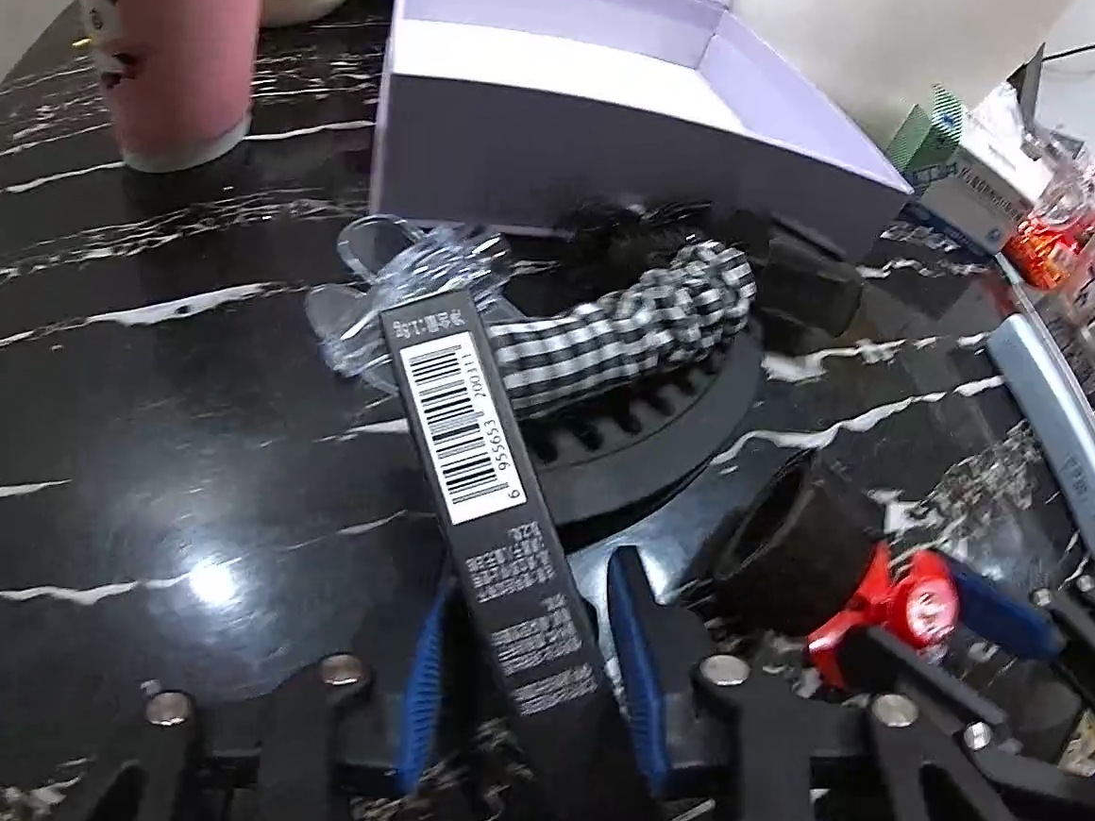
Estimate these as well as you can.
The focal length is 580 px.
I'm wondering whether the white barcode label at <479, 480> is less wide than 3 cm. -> yes
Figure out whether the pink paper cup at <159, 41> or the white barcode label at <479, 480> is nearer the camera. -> white barcode label
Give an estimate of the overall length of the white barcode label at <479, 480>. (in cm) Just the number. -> 3.3
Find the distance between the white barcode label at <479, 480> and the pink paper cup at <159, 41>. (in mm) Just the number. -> 182
